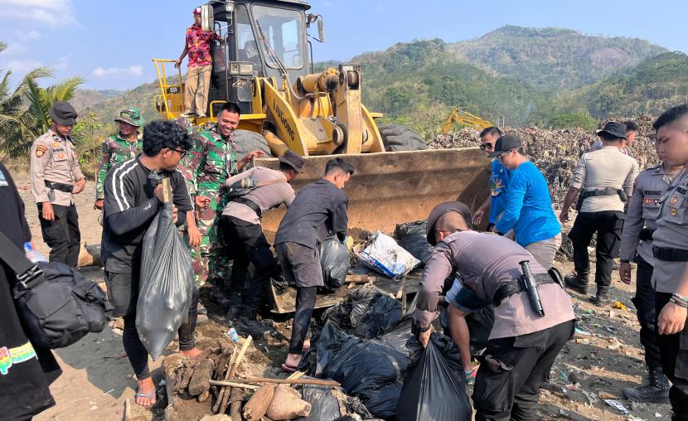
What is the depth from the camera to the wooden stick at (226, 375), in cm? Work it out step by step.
Opposite edges: (237, 344), (214, 413)
True span parallel to the image plane ≈ 40.7 cm
Apparent span = √((237 − 214)² + (413 − 344)²) = 73 px
Focal length ≈ 490 px
Depth = focal length × true span / apparent span = 490 × 40.7 / 73 = 273.2 cm
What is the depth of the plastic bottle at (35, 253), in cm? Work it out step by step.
Opposite edges: (26, 242), (45, 261)
True span parallel to the image plane ≈ 10.6 cm
Apparent span = √((45 − 26)² + (261 − 242)²) = 27 px
Depth = focal length × true span / apparent span = 490 × 10.6 / 27 = 192.4 cm
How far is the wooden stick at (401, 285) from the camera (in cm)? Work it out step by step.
Opposite edges: (404, 275), (398, 299)
True span parallel to the image plane ≈ 22.3 cm
Apparent span = √((404 − 398)² + (299 − 275)²) = 25 px
Depth = focal length × true span / apparent span = 490 × 22.3 / 25 = 437.1 cm
